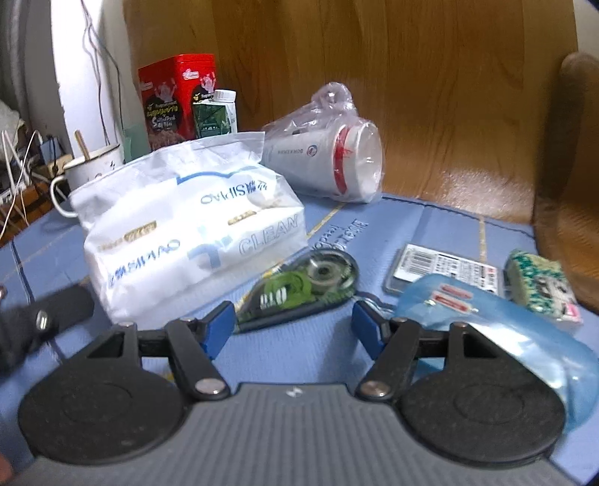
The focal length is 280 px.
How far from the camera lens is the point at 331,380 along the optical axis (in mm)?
130

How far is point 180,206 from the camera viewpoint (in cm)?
17.4

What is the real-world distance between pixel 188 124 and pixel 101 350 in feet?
1.06

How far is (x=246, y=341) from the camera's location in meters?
0.15

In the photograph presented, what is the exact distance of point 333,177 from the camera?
0.920 ft

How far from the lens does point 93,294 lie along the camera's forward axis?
7.49 inches

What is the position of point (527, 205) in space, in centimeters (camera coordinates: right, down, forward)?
(29.1, -4.1, 25.2)

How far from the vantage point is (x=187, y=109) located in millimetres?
313

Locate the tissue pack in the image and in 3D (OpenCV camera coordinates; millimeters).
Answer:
(191, 228), at (-64, -7, 169)

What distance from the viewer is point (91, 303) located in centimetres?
18.0

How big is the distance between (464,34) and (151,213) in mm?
371

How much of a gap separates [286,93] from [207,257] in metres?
0.30

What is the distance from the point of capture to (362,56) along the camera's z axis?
0.951 feet

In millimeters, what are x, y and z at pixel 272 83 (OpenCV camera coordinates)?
(-29, -229, 365)

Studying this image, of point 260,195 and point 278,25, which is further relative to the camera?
point 278,25

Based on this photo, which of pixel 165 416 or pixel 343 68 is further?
pixel 343 68

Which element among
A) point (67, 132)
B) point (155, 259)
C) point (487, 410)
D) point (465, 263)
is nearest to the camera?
point (487, 410)

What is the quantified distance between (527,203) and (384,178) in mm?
195
